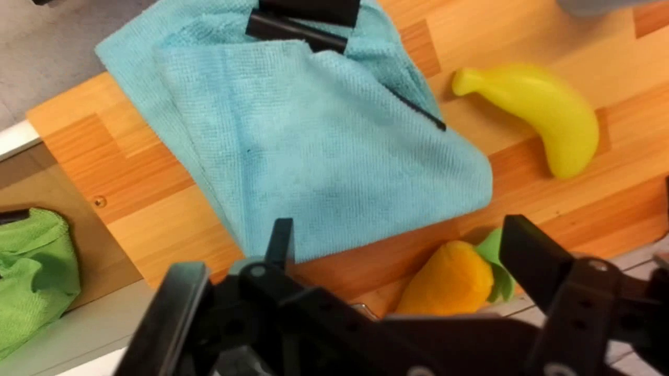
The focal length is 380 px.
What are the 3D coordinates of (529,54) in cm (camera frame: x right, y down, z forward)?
(11.4, -7.9, 22.5)

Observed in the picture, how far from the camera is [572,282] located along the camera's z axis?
99 mm

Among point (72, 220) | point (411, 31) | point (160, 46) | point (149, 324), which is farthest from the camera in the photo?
point (72, 220)

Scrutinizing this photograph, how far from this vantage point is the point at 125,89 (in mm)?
201

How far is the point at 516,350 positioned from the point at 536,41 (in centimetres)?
20.0

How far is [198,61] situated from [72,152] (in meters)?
0.101

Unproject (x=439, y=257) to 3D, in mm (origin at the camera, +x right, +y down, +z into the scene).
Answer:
(66, 43, 241)

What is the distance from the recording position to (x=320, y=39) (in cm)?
19.5

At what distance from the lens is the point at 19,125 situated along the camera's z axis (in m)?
0.229

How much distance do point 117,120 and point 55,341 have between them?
243mm

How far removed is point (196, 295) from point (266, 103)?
5.03 inches

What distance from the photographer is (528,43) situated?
0.223m

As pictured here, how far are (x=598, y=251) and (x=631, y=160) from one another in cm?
6.8

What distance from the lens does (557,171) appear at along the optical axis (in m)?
0.236

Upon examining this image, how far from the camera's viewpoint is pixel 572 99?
21.1 centimetres

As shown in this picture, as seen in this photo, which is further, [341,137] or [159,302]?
[341,137]

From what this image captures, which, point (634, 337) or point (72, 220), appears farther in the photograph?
point (72, 220)

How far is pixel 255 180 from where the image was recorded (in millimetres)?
220

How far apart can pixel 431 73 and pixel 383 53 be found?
0.128ft

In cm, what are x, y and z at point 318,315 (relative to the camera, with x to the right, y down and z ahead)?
(-0.4, 2.9, 8.6)

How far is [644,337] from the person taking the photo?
4.18 inches

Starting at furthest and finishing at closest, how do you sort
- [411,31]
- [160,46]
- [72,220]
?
[72,220] → [411,31] → [160,46]

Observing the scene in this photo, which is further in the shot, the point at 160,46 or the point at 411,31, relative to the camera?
the point at 411,31
